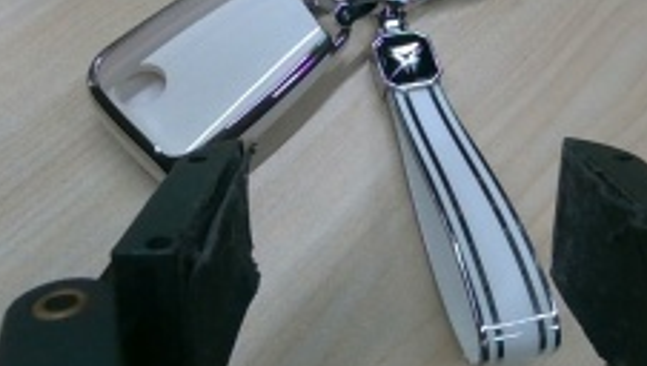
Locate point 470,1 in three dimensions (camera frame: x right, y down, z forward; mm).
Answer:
(45, -55, 183)

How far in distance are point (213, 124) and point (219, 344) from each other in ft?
0.245

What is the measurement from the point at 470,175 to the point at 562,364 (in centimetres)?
4.7

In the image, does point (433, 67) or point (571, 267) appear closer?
point (571, 267)

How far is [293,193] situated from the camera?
15.3 cm

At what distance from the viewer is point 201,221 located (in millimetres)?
80

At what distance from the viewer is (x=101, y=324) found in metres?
0.067

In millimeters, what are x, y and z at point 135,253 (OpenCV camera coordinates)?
(-21, 8, 71)

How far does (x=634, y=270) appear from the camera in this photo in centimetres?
7.6

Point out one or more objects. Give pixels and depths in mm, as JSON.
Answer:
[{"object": "key-fob strap", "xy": [468, 227], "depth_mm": 132}]

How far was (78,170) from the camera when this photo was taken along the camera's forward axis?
153 millimetres

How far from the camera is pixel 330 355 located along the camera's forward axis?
0.137 meters

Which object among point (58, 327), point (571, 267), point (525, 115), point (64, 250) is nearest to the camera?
point (58, 327)

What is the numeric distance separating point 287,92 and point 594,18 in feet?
0.328

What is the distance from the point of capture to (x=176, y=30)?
0.156 metres

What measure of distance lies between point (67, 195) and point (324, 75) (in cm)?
7.1

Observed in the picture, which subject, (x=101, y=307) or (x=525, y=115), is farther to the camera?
(x=525, y=115)

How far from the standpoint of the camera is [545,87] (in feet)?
0.558
